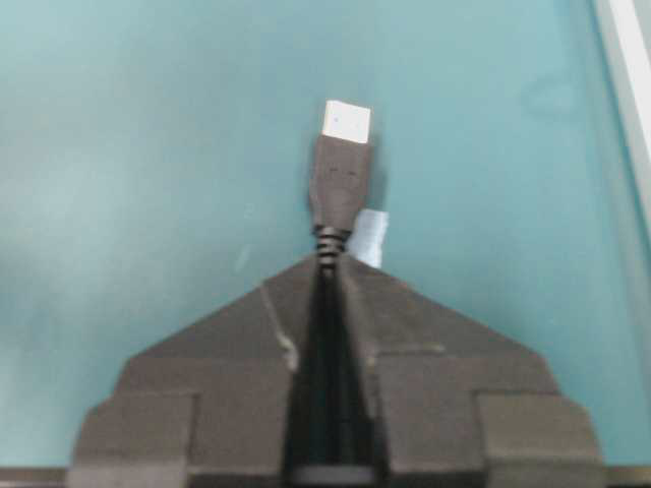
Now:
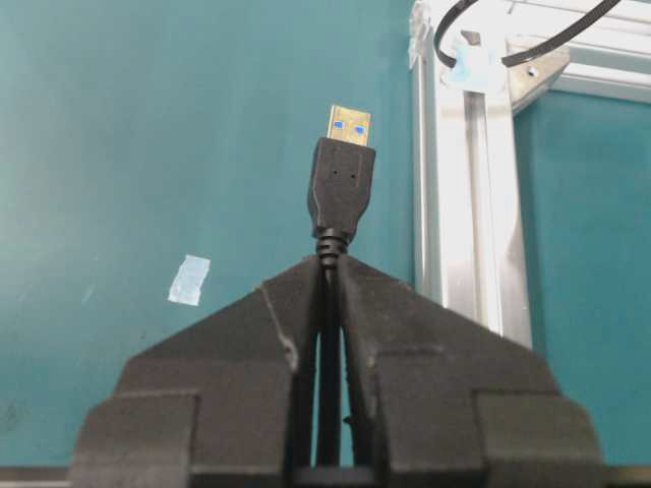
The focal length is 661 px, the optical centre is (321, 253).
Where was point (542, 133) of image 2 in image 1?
out of view
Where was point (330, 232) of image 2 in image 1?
moved
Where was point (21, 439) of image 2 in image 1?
hidden
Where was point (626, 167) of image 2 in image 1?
out of view
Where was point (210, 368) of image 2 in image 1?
on the gripper
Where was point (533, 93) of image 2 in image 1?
out of view
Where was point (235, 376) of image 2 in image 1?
on the gripper
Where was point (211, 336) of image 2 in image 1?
on the gripper
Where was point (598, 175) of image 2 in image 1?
out of view
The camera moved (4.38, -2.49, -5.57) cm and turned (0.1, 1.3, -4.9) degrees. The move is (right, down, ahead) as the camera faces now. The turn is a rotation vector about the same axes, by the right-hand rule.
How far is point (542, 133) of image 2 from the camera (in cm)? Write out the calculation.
Match in image 1: out of view, so can't triangulate
Depth ≈ 27.3 cm
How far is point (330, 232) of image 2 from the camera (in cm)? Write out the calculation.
Match in image 1: it moved, so can't triangulate
Depth ≈ 16.0 cm
